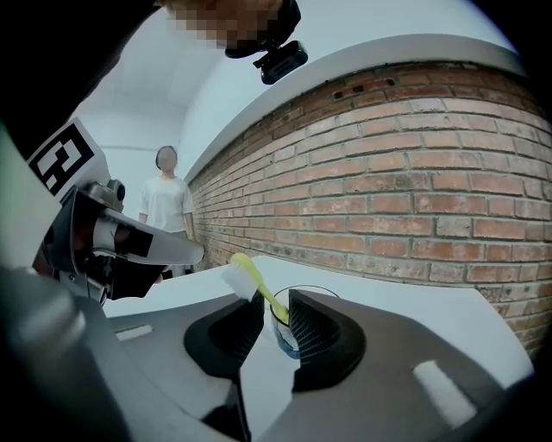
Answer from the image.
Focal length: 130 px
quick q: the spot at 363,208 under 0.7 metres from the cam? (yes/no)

yes

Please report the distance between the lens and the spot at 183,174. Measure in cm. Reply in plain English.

From the viewpoint of this photo, the spot at 183,174 is 131.5 centimetres away.

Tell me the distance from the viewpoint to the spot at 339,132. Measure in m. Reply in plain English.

In camera coordinates, the spot at 339,132 has a depth of 0.352 metres.

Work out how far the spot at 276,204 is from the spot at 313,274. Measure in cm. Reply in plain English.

The actual distance between the spot at 276,204 and the spot at 313,274 is close to 31.2 centimetres.

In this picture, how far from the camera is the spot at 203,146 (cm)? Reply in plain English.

The camera sees the spot at 203,146 at a depth of 80.9 centimetres.

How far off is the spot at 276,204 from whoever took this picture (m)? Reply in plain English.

The distance between the lens and the spot at 276,204 is 0.545 metres.

